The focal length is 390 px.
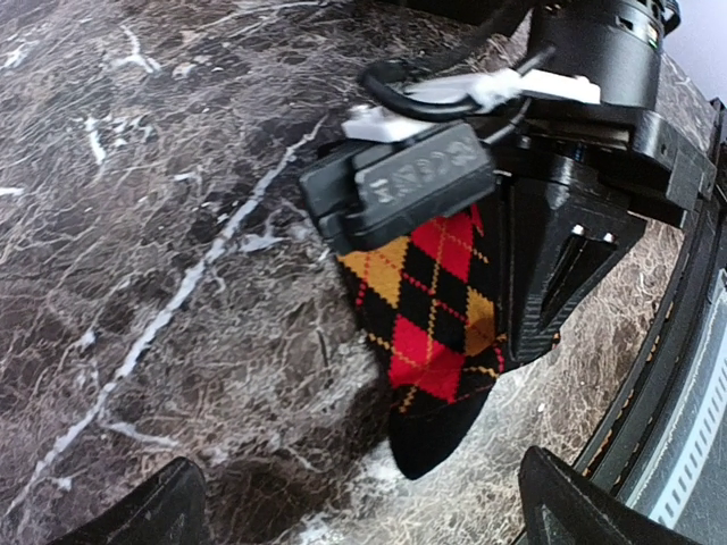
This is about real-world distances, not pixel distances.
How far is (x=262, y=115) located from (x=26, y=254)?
153 mm

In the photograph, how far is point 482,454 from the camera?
17.1cm

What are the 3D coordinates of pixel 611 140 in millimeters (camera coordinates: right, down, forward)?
(75, -39, 91)

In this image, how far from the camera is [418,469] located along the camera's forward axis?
0.142 metres

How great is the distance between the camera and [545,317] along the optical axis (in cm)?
15.0

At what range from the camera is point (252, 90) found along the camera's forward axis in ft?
0.687

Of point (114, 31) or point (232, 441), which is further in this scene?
point (114, 31)

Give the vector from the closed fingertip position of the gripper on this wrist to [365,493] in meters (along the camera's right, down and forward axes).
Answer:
(0.003, 0.045, 0.064)

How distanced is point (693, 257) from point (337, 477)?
13.20 inches

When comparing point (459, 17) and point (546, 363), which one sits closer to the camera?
point (546, 363)

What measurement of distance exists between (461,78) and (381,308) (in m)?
0.112

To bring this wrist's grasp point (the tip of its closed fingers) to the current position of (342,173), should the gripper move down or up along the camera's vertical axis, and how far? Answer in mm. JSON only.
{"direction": "up", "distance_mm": 80}

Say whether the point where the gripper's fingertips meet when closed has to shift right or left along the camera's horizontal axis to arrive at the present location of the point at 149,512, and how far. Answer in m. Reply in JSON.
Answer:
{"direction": "left", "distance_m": 0.045}

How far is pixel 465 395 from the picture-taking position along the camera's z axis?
0.146 metres

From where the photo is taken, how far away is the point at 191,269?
17.2cm

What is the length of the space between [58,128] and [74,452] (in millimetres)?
183

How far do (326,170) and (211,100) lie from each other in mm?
150

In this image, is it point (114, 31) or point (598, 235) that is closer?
point (598, 235)

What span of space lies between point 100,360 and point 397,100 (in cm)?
16.3

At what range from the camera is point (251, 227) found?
0.603 feet

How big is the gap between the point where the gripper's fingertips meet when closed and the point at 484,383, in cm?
7.6

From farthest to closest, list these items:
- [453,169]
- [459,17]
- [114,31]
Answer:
1. [459,17]
2. [114,31]
3. [453,169]

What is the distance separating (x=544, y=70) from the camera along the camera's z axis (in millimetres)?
112

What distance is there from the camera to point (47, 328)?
5.81 inches

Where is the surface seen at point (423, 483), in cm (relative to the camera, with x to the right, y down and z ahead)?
(3.2, 9.8, 16.2)

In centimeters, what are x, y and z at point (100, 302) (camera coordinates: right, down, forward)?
(-12.0, 1.4, 15.8)

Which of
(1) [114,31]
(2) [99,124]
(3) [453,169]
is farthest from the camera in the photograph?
(1) [114,31]
